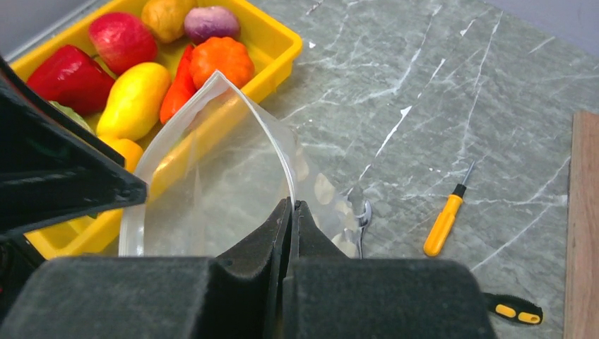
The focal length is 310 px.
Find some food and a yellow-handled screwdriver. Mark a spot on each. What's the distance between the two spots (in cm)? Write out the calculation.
Food: at (121, 38), depth ~ 38.2 cm
Yellow-handled screwdriver: at (441, 227), depth ~ 36.0 cm
Gap across the image ~ 45.6 cm
Depth gap = 38.2 - 36.0 = 2.2 cm
Total distance = sqrt(gap across the image**2 + depth gap**2) = sqrt(45.6**2 + 2.2**2) = 45.7 cm
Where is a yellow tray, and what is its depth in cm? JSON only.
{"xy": [82, 236], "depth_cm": 29.7}
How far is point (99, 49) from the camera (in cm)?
38.2
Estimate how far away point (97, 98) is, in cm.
39.1
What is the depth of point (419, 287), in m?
0.031
